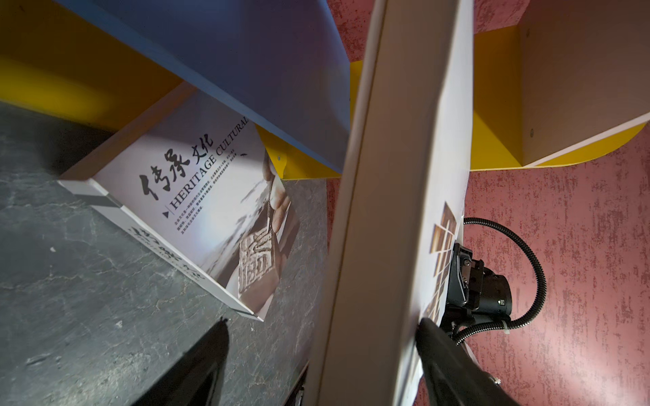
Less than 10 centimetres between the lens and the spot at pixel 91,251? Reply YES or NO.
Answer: NO
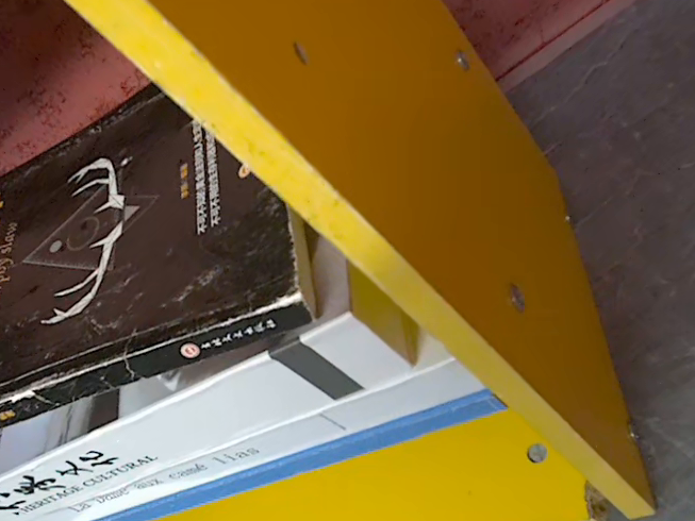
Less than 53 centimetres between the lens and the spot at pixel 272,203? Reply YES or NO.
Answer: YES
